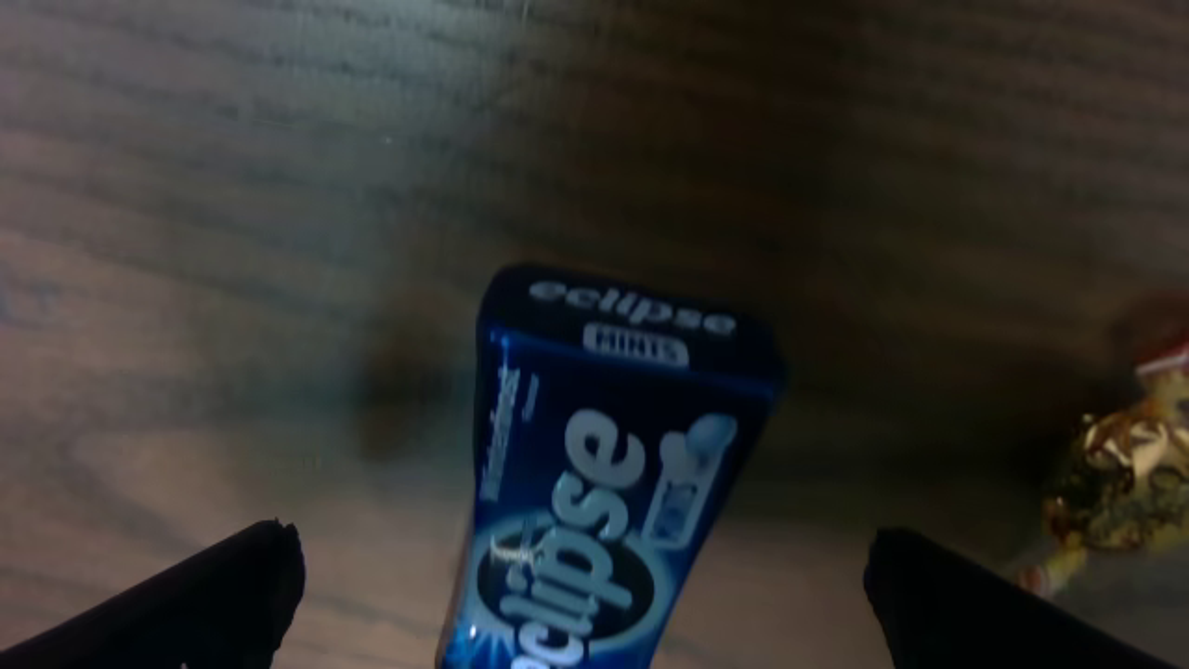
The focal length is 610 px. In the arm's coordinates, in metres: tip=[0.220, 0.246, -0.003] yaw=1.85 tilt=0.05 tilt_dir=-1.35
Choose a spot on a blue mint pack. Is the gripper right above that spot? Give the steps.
Blue mint pack: at (614, 502)
Going straight down, the gripper lands at: (593, 527)
Offset right in the image ≈ 0.004 m
Offset up in the image ≈ 0.018 m
Image right, in the arm's axes = (cos(yaw), sin(yaw)) = (cos(1.85), sin(1.85)) = (-0.276, 0.961)
Image up, in the arm's axes = (-sin(yaw), cos(yaw)) = (-0.961, -0.276)
Move = offset right * image right + offset up * image up = 0.004 * (-0.276, 0.961) + 0.018 * (-0.961, -0.276) = (-0.018, -0.001) m
Goal = tip + move = (0.220, 0.246) + (-0.018, -0.001) = (0.202, 0.245) m
Distance to move = sqrt((-0.018)^2 + (-0.001)^2) = 0.018 m
Lined up (within 0.02 m)? 0.018 < 0.02, so yes
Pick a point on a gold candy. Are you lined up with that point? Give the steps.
Gold candy: at (1115, 472)
Going straight down, the gripper lands at: (593, 527)
Offset right in the image ≈ 0.075 m
Offset up in the image ≈ 0.017 m
Image right, in the arm's axes = (cos(yaw), sin(yaw)) = (cos(1.85), sin(1.85)) = (-0.276, 0.961)
Image up, in the arm's axes = (-sin(yaw), cos(yaw)) = (-0.961, -0.276)
Move = offset right * image right + offset up * image up = 0.075 * (-0.276, 0.961) + 0.017 * (-0.961, -0.276) = (-0.037, 0.067) m
Goal = tip + move = (0.220, 0.246) + (-0.037, 0.067) = (0.183, 0.313) m
Distance to move = sqrt((-0.037)^2 + 0.067^2) = 0.077 m
Lined up (within 0.02 m)? 0.077 >= 0.02, so no
